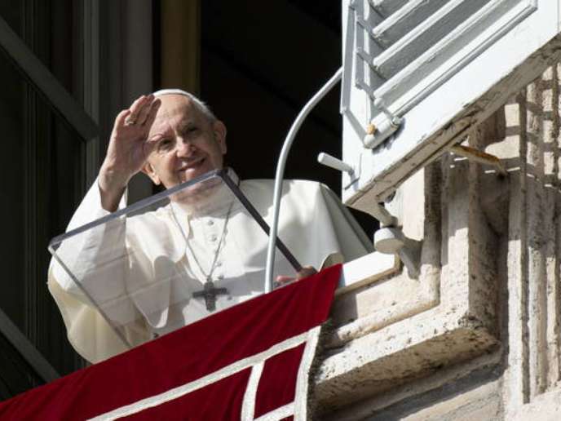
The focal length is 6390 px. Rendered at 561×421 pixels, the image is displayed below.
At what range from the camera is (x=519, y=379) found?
10.6 m

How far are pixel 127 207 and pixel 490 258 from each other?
1.36m

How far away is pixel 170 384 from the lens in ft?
37.1

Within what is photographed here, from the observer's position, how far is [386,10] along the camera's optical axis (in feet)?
35.6

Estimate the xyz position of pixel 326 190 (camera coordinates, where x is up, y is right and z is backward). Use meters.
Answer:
(0.04, 0.09, -13.10)

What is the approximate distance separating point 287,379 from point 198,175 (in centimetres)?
216

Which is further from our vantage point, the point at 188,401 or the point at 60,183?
the point at 60,183

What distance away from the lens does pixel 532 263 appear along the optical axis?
1071 centimetres

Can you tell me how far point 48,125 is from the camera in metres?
15.3

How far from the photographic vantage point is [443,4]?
10661mm

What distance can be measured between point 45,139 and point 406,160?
481cm

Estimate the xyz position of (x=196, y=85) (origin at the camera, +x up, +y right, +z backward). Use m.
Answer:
(0.30, -0.20, -15.38)

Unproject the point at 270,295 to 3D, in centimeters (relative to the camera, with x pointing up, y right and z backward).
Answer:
(-15, -2, -1121)

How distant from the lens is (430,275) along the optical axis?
10.9 meters

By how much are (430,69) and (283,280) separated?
1211mm

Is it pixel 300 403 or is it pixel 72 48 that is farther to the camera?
pixel 72 48

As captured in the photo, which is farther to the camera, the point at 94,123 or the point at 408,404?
the point at 94,123

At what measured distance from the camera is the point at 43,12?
50.8 feet

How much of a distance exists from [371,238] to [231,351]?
576 cm

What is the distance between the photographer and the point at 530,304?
35.0 ft

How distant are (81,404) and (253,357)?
1.87 ft
